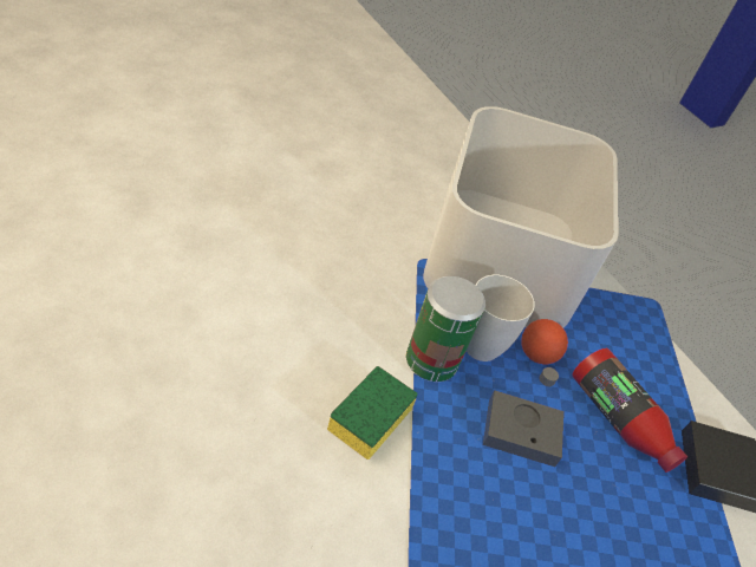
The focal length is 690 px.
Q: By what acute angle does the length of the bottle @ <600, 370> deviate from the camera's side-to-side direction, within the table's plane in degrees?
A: 61°
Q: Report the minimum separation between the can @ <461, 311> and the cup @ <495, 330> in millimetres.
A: 4 millimeters
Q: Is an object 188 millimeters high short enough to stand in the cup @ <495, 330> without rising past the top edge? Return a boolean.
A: false
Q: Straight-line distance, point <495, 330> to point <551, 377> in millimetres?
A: 110 millimeters
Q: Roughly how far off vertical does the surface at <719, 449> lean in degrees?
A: 90°
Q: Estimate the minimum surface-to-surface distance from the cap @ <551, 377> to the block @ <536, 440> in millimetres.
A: 47 millimeters
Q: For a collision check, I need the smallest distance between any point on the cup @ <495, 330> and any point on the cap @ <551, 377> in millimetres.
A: 51 millimeters
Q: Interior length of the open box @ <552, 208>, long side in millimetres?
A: 245 millimeters
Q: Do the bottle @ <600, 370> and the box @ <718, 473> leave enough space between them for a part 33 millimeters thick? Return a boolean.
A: false
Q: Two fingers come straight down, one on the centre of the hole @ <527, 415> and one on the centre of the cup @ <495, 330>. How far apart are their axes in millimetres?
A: 117 millimeters
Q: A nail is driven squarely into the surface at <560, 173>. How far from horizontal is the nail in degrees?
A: 0°
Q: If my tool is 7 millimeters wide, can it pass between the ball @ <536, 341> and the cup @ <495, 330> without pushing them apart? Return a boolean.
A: true
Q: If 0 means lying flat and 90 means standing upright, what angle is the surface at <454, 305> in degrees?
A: 0°
